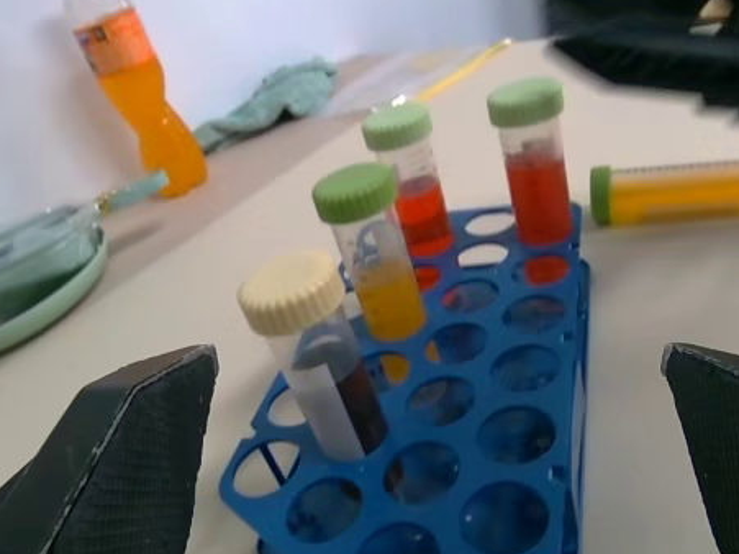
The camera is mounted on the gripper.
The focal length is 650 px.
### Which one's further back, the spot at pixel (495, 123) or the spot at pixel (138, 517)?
the spot at pixel (495, 123)

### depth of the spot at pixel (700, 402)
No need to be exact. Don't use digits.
nine centimetres

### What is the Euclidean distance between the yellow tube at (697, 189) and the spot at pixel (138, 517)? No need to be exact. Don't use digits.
thirty-nine centimetres

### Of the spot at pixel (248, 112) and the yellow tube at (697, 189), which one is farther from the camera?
the spot at pixel (248, 112)

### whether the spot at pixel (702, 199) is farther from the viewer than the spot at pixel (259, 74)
no

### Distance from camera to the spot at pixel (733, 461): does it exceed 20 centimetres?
no

